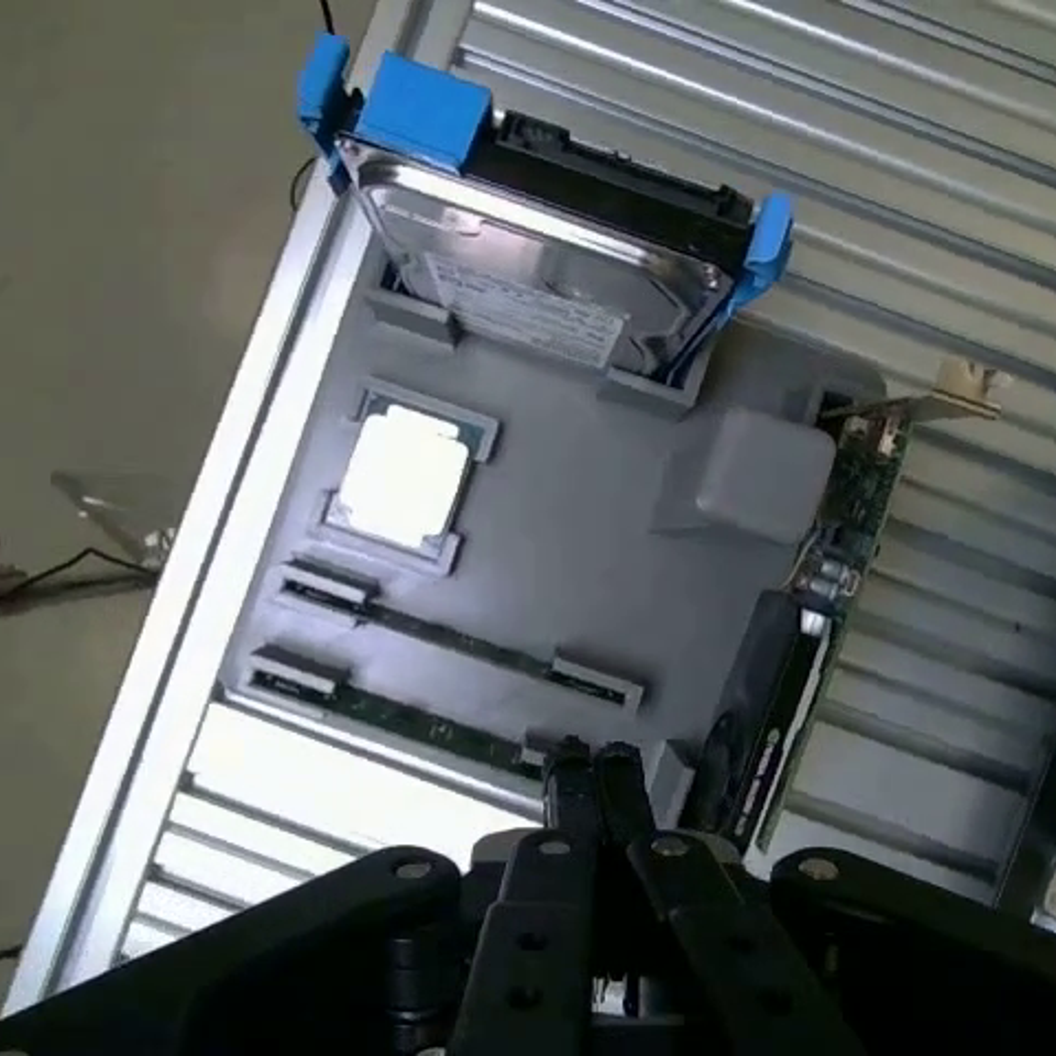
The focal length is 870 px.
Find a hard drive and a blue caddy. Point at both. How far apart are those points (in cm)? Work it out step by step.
Hard drive: pixel (540, 276), depth ≈ 23.5 cm
Blue caddy: pixel (419, 108), depth ≈ 19.3 cm
Difference in the image plane ≈ 3.7 cm
Depth difference = 23.5 - 19.3 = 4.2 cm
Total distance = sqrt(difference in the image plane^2 + depth difference^2) = sqrt(3.7^2 + 4.2^2) = 5.6 cm
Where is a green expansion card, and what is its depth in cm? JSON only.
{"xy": [845, 518], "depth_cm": 29.1}
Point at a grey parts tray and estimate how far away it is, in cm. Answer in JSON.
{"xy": [581, 529], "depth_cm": 34.4}
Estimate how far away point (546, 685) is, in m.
0.325
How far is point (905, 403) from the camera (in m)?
0.245
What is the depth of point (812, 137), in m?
0.355
